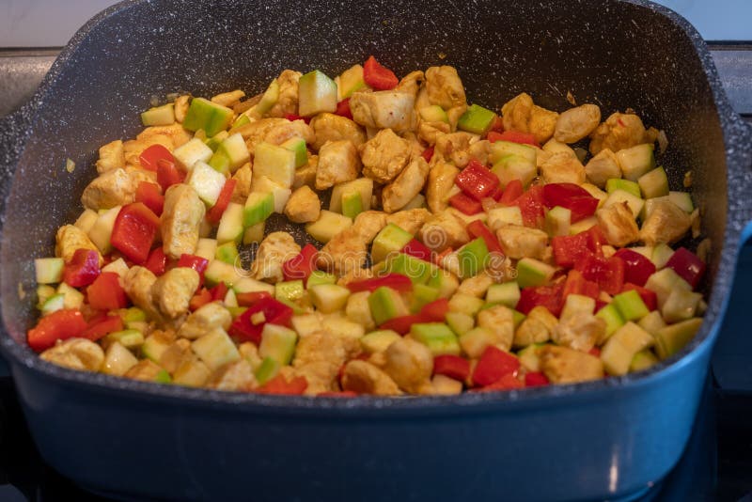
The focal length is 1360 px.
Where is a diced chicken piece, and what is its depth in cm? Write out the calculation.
Pixel: (181, 220)
Edges: (177, 258), (184, 184)
Size in the image = sqrt((184 - 177)**2 + (258 - 184)**2) = 74 px
Real size ~ 2.8 cm
Distance = focal length * real size / size in the image = 1360 * 2.8 / 74 = 51.5 cm
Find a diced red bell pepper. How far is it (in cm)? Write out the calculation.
Pixel: (383, 281)
Edges: (347, 286), (412, 281)
Size in the image = sqrt((412 - 347)**2 + (286 - 281)**2) = 65 px
Real size ~ 2.4 cm
Distance = focal length * real size / size in the image = 1360 * 2.4 / 65 = 50.2 cm
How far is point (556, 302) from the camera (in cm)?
49.0
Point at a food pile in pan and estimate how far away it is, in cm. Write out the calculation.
Pixel: (385, 250)
Edges: (38, 259), (696, 236)
Size in the image = sqrt((696 - 38)**2 + (259 - 236)**2) = 658 px
Real size ~ 25.0 cm
Distance = focal length * real size / size in the image = 1360 * 25.0 / 658 = 51.7 cm
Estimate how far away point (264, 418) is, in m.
0.402
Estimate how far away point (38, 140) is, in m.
0.501
